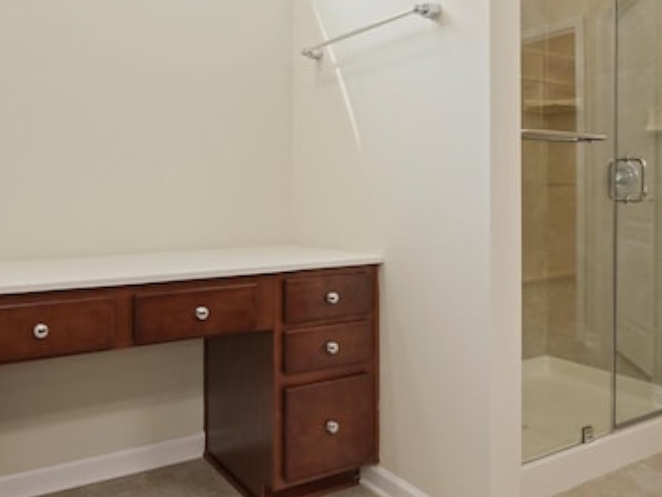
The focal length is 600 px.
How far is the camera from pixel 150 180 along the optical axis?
87.7 inches

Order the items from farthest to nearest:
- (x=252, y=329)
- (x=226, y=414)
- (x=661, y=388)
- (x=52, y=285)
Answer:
1. (x=661, y=388)
2. (x=226, y=414)
3. (x=252, y=329)
4. (x=52, y=285)

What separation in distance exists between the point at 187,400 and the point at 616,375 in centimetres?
178

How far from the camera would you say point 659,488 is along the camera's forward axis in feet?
7.58

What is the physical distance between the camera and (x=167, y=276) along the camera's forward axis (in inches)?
66.9

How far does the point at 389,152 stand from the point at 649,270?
1.56 m

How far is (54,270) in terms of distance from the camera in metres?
1.72

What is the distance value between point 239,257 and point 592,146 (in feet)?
5.54

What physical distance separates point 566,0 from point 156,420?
8.13 feet

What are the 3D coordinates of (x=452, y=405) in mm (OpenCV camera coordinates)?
(350, 460, 1888)

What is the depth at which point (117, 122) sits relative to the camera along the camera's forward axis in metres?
2.13

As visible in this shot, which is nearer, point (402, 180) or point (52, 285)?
point (52, 285)

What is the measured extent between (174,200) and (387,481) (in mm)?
1259

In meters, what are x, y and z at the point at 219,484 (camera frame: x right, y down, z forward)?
(-0.41, 0.84, 2.21)

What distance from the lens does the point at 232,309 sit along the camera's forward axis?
6.02 feet

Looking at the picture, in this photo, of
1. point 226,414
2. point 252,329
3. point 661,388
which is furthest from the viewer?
point 661,388

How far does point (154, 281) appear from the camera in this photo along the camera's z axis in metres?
1.69

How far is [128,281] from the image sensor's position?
5.39 ft

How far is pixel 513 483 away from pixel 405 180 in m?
0.94

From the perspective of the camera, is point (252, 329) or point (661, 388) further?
point (661, 388)

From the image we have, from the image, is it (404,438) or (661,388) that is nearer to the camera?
(404,438)

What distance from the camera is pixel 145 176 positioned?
221 cm

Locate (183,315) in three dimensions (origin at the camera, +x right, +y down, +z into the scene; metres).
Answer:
(-0.44, 0.19, 1.75)
